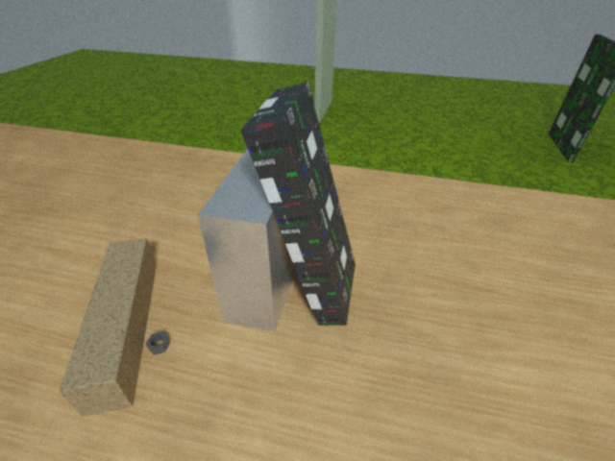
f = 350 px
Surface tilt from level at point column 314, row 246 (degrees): 89
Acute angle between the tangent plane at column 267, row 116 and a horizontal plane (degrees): 16
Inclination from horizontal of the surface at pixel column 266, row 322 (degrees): 90
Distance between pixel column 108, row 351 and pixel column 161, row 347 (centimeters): 4.6
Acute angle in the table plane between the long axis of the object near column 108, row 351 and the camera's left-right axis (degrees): 78
